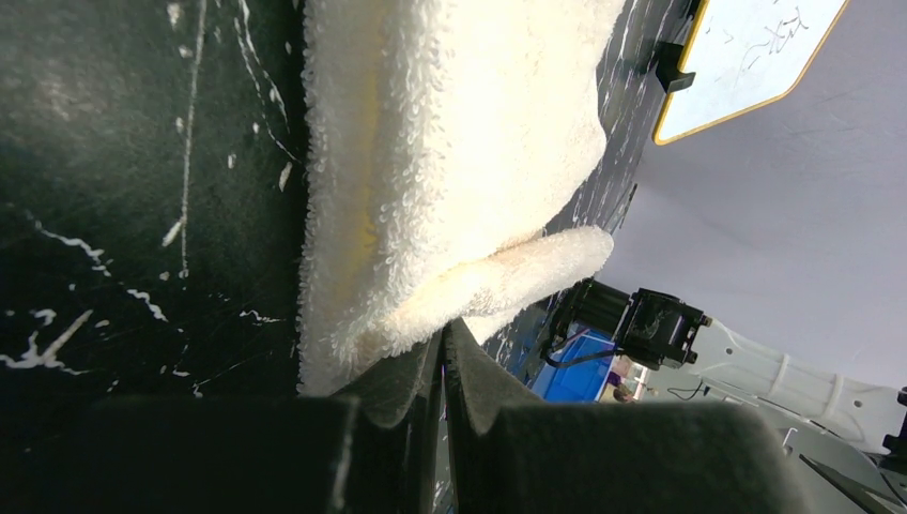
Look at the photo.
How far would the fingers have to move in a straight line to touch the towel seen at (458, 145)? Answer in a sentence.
From the fingertips, the distance to the towel seen at (458, 145) comes to 65 millimeters.
